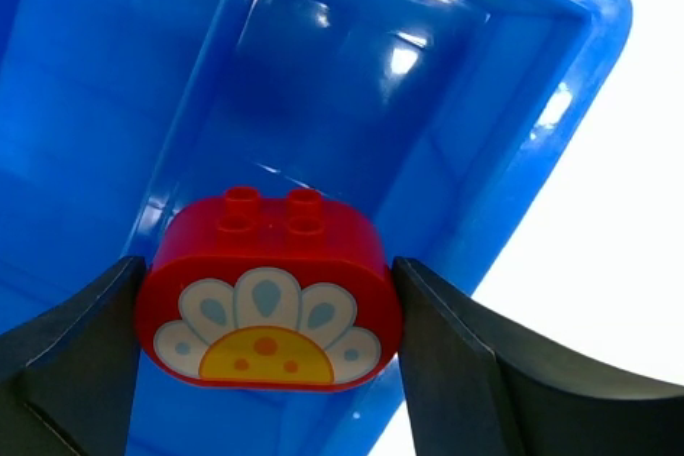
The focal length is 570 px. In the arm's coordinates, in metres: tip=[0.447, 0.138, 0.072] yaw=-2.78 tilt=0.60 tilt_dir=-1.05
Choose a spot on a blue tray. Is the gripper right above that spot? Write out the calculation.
Blue tray: pixel (274, 12)
Spot straight below the gripper: (268, 267)
Offset right in the image ≈ -0.007 m
Offset up in the image ≈ 0.067 m
Image right, in the arm's axes = (cos(yaw), sin(yaw)) = (cos(-2.78), sin(-2.78)) = (-0.935, -0.354)
Image up, in the arm's axes = (-sin(yaw), cos(yaw)) = (0.354, -0.935)
Move = offset right · image right + offset up · image up = -0.007 · (-0.935, -0.354) + 0.067 · (0.354, -0.935) = (0.030, -0.060) m
New position = tip + move = (0.447, 0.138) + (0.030, -0.060) = (0.477, 0.078) m
Length of the move = √(0.030² + (-0.060)²) = 0.067 m
Lined up (within 0.02 m)? 0.067 ≥ 0.02, so no
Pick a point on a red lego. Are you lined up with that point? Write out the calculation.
Red lego: pixel (266, 293)
Spot straight below the gripper: (268, 267)
Offset right in the image ≈ 0.003 m
Offset up in the image ≈ 0.004 m
Image right, in the arm's axes = (cos(yaw), sin(yaw)) = (cos(-2.78), sin(-2.78)) = (-0.935, -0.354)
Image up, in the arm's axes = (-sin(yaw), cos(yaw)) = (0.354, -0.935)
Move = offset right · image right + offset up · image up = 0.003 · (-0.935, -0.354) + 0.004 · (0.354, -0.935) = (-0.001, -0.005) m
New position = tip + move = (0.447, 0.138) + (-0.001, -0.005) = (0.446, 0.133) m
Length of the move = √((-0.001)² + (-0.005)²) = 0.005 m
Lined up (within 0.02 m)? 0.005 < 0.02, so yes
